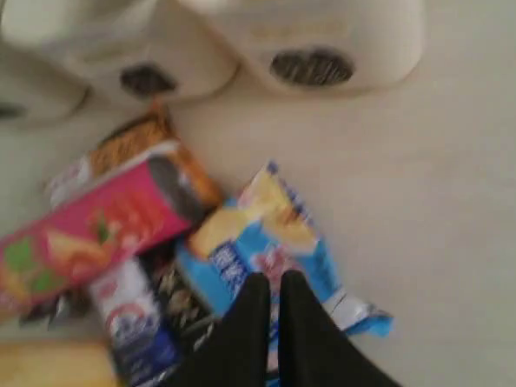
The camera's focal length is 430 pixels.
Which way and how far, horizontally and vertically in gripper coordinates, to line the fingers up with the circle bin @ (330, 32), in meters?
You'd move 0.040 meters to the right and 0.067 meters up.
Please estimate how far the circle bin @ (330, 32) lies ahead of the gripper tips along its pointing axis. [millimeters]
Roughly 219 millimeters.
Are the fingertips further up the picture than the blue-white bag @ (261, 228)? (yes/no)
No.
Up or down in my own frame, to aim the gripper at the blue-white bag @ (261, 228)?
The gripper should go down.
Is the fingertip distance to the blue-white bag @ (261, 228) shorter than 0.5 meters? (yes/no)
yes
